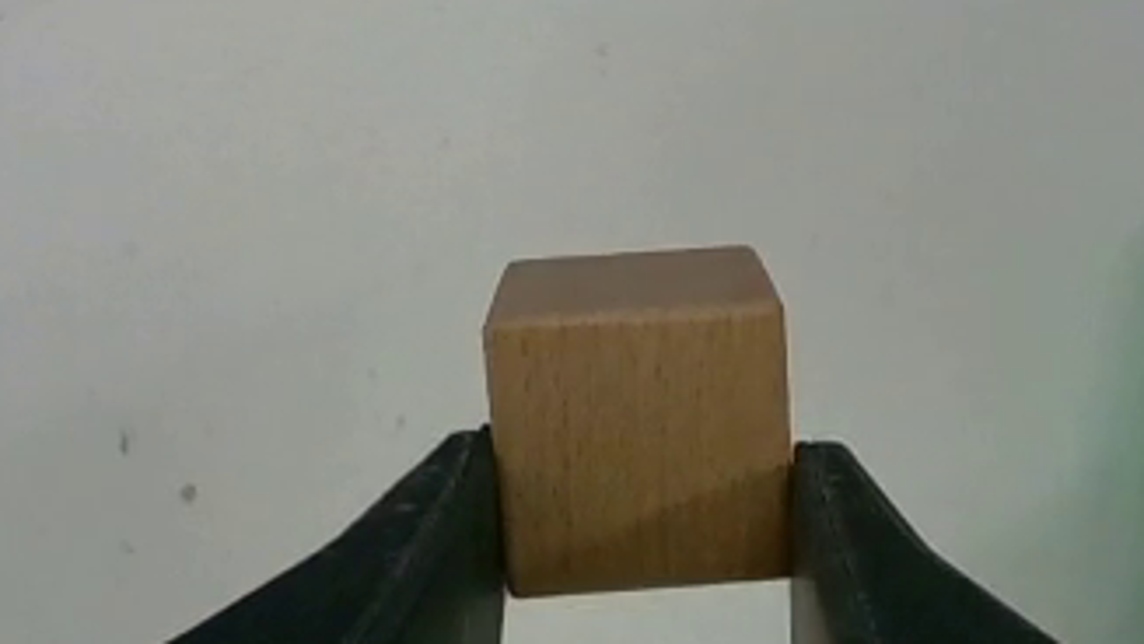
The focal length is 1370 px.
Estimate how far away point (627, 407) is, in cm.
13.7
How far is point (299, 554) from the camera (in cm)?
44.1
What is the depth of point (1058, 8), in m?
0.583
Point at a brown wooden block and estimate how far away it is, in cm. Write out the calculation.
Pixel: (638, 369)
Opposite edges: (495, 432), (784, 407)
Span in the image = √((784 - 495)² + (432 - 407)²) = 290 px
Actual span ≈ 2.9 cm
Depth = focal length × actual span / span in the image = 1370 × 2.9 / 290 = 13.7 cm
